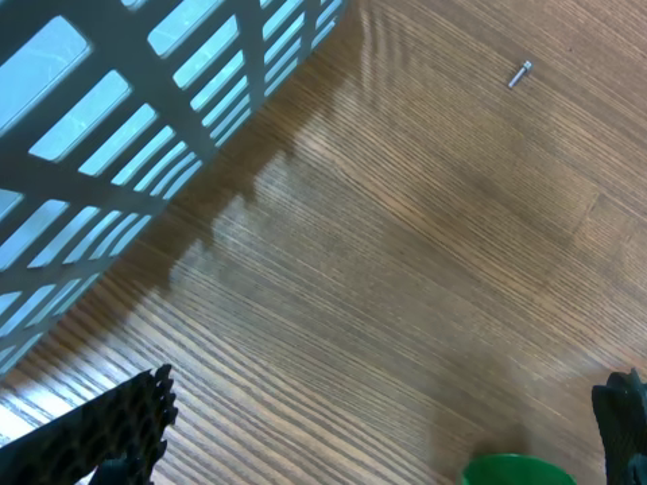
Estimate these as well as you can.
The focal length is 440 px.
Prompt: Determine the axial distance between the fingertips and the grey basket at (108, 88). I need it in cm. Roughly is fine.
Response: about 3 centimetres

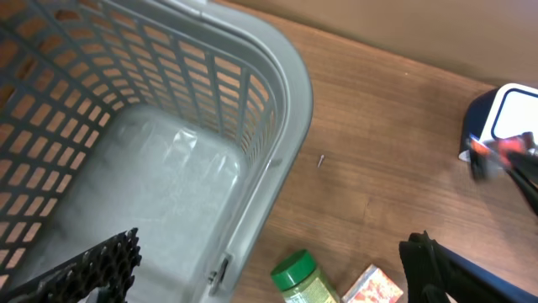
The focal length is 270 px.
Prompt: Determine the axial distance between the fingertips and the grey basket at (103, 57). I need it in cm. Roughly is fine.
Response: about 27 centimetres

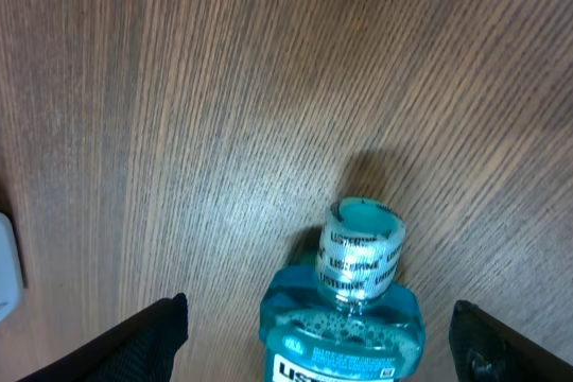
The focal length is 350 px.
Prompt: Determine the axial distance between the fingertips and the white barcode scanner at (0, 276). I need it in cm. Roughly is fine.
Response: about 9 centimetres

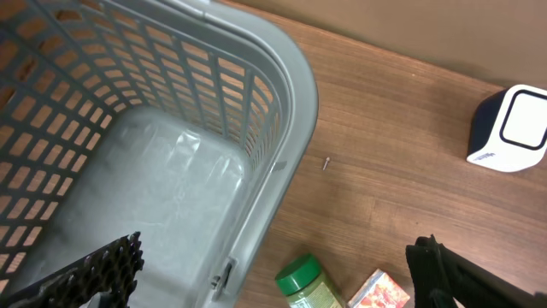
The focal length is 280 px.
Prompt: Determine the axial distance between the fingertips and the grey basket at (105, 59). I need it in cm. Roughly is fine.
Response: about 27 centimetres

